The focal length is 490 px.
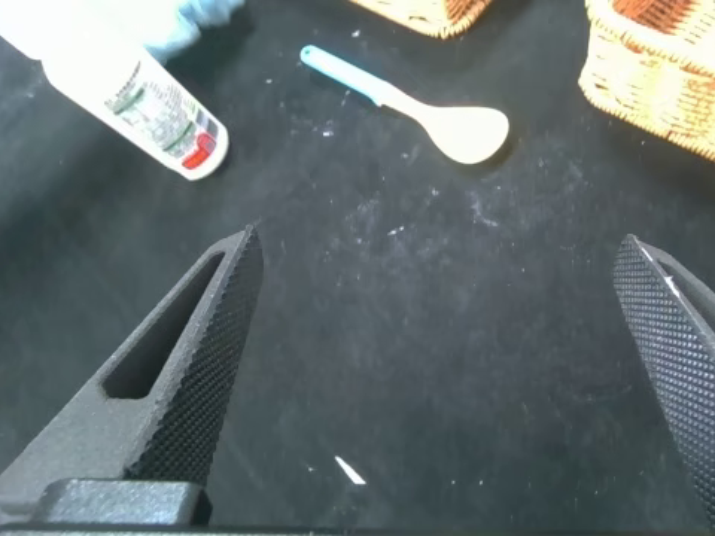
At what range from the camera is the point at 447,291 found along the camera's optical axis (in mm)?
291

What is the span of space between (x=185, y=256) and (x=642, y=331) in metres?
0.335

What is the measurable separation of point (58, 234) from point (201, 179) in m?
0.142

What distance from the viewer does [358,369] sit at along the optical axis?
29.7cm

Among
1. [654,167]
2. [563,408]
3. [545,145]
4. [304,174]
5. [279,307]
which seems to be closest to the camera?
[563,408]

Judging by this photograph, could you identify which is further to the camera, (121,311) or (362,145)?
(121,311)

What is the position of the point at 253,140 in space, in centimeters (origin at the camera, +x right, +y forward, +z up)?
(-8.0, 38.9, 10.0)

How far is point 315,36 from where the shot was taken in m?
0.403

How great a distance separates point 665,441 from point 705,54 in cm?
18.7

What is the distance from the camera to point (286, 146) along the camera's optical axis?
1.231 feet

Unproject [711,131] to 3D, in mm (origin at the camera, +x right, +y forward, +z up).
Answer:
(189, 240, 73)

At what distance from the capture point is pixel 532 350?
0.262m

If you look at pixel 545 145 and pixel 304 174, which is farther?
pixel 304 174

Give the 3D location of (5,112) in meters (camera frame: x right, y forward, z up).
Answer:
(-0.354, 0.522, 0.157)

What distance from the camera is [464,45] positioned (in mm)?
346

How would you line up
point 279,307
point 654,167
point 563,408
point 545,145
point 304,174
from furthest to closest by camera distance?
point 304,174 → point 279,307 → point 545,145 → point 654,167 → point 563,408

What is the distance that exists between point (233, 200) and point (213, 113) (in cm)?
9.0

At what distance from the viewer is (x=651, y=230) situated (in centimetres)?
25.7

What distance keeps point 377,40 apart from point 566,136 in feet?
0.559

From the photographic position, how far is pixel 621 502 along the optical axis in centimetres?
22.3

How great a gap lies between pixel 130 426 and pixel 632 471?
0.239m

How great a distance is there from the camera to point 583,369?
248 millimetres

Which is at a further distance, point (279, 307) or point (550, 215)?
point (279, 307)
